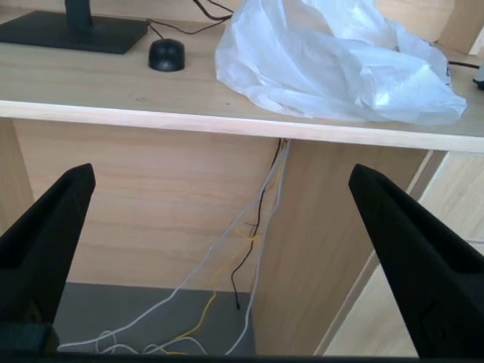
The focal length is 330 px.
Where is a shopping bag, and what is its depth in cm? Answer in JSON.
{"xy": [332, 61], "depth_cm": 29.0}
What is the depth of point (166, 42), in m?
0.453
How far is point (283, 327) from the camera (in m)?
0.823
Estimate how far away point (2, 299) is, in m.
0.070
